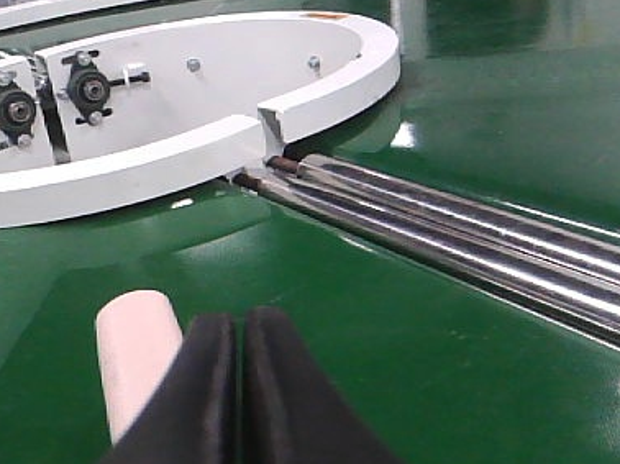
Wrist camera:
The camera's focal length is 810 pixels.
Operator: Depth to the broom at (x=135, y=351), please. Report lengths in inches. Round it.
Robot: 14 inches
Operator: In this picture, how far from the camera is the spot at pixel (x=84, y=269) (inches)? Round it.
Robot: 22 inches
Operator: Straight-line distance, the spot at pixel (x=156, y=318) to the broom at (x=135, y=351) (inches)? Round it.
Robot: 1 inch
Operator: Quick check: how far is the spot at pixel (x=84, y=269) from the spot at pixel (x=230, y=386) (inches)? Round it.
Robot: 19 inches
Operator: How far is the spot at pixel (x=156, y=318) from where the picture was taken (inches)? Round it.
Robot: 15 inches
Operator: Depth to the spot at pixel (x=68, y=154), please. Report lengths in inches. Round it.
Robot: 46 inches
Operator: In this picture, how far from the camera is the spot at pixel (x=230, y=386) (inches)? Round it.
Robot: 4 inches
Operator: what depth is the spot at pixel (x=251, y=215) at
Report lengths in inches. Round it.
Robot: 24 inches
